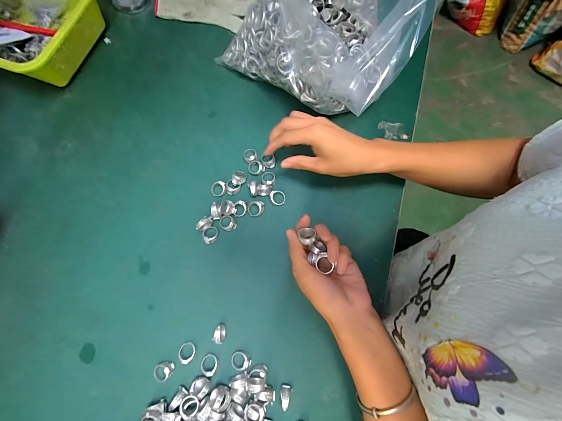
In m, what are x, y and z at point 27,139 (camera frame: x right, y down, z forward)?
(-0.395, -0.111, 0.420)

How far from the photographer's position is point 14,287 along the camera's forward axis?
37.2 cm

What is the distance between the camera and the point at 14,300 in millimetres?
366

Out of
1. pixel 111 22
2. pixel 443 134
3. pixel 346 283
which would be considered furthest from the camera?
pixel 443 134

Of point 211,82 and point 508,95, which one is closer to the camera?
point 211,82

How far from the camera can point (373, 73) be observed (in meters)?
0.374

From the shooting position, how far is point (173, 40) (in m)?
0.469

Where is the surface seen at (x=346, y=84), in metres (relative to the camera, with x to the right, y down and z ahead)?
(0.088, -0.168, 0.359)

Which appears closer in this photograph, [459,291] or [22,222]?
[459,291]

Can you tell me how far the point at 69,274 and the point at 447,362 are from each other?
0.439 m

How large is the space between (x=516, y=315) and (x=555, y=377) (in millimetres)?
34

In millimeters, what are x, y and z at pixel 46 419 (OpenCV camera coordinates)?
(-285, 254, 328)

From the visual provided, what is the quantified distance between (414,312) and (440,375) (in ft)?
0.208

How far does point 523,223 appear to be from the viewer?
188mm

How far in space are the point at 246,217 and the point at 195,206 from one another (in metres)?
0.077

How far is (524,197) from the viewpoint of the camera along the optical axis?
7.99 inches

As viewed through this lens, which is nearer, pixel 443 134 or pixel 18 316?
pixel 18 316

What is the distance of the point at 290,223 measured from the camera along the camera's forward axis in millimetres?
379

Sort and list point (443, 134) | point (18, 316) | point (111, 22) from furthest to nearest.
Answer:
point (443, 134) → point (111, 22) → point (18, 316)

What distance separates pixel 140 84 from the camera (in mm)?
448

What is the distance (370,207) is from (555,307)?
0.765ft

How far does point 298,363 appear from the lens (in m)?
0.333

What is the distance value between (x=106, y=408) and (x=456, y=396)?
14.95 inches
